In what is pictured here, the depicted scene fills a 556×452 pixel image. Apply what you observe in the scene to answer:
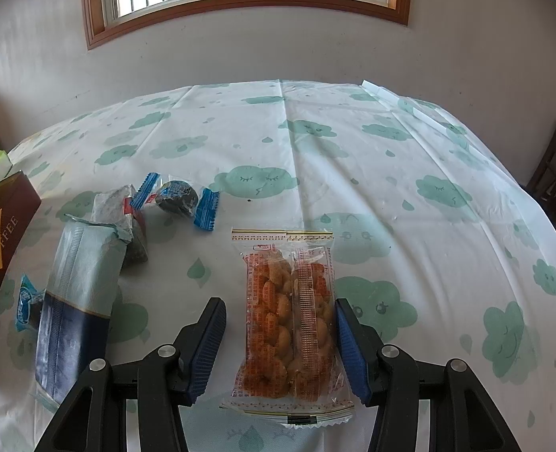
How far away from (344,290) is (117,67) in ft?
4.572

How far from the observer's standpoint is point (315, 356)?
0.092 meters

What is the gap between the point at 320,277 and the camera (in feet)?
0.382

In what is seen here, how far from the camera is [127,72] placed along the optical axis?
2.878 ft

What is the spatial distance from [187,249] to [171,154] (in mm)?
134

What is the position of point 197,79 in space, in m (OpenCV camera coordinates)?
(-0.371, -0.686, 0.951)

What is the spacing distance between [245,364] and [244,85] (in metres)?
0.468

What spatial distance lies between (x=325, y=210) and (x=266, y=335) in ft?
0.348

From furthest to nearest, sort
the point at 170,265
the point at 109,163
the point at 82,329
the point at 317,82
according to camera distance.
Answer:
the point at 317,82
the point at 109,163
the point at 170,265
the point at 82,329

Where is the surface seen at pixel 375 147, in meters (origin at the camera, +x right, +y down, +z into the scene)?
(0.108, -0.088, 0.248)

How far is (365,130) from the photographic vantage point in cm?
27.7

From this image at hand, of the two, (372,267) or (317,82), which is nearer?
(372,267)

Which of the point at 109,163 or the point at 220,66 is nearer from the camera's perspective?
the point at 109,163

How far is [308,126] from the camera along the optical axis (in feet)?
0.904

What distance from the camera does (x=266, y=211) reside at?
0.176 meters

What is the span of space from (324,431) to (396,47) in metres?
1.255

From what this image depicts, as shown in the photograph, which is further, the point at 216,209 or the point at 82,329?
the point at 216,209

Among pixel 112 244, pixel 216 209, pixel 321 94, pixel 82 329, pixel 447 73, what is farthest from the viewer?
pixel 447 73

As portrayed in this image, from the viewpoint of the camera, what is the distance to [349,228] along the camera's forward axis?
0.165 meters

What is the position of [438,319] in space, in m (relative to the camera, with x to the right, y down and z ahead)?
(0.098, 0.055, 0.117)

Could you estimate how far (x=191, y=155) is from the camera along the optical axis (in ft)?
0.758

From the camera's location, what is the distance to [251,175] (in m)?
0.205

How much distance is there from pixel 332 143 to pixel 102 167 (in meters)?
0.267
